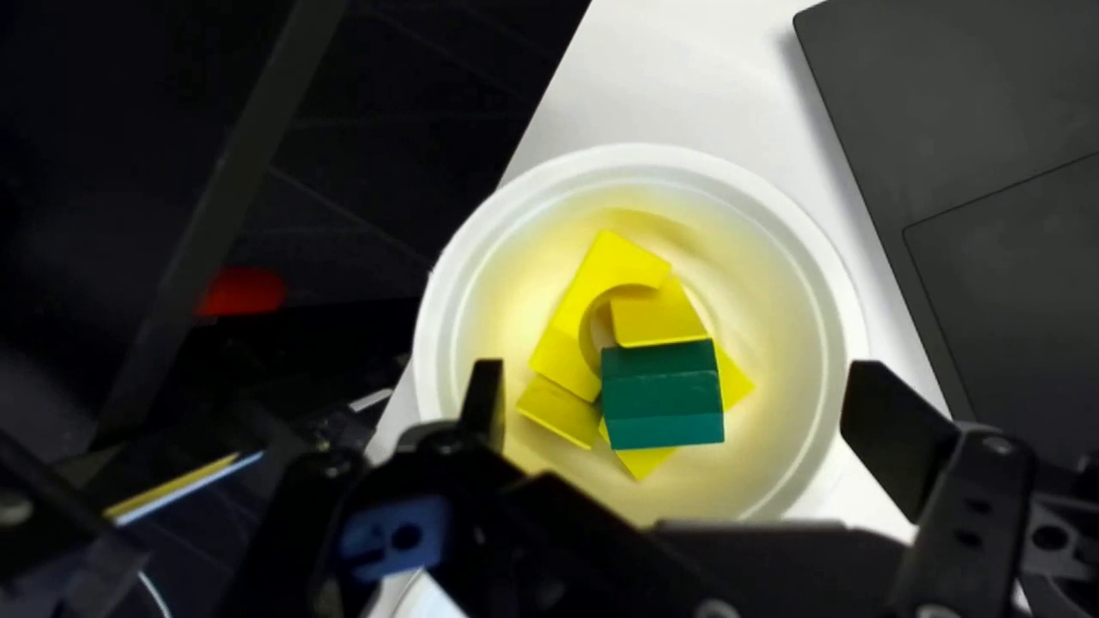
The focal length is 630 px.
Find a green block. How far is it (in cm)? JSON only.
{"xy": [662, 387], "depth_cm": 21.9}
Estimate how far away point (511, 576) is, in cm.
9.8
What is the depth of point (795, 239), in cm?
21.4
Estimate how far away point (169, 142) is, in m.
0.14
